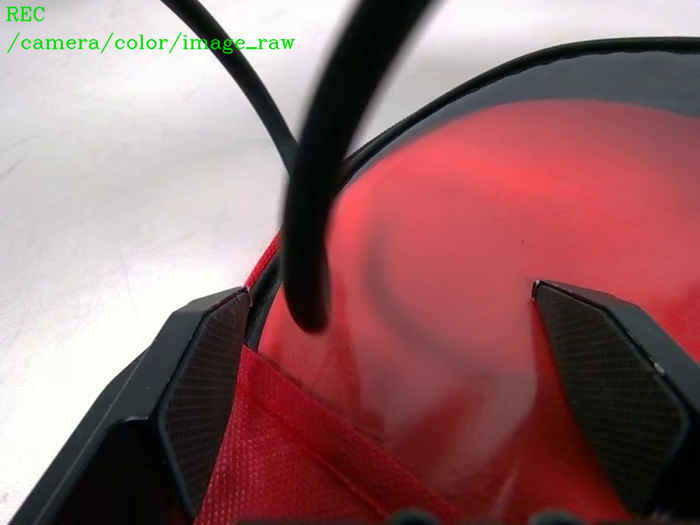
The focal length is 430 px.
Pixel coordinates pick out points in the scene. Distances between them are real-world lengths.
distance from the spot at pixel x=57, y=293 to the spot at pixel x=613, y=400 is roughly 17.6cm
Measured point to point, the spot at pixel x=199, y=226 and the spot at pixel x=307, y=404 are 9.7cm apart.
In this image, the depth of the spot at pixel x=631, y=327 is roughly 7.2cm.
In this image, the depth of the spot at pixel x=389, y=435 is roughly 9.1cm.
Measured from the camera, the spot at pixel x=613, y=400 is 7.5cm away.
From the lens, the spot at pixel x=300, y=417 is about 9.1cm away.
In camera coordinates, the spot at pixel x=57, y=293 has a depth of 15.9cm.
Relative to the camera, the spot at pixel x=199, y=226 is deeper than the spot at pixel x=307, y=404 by 7.3cm.
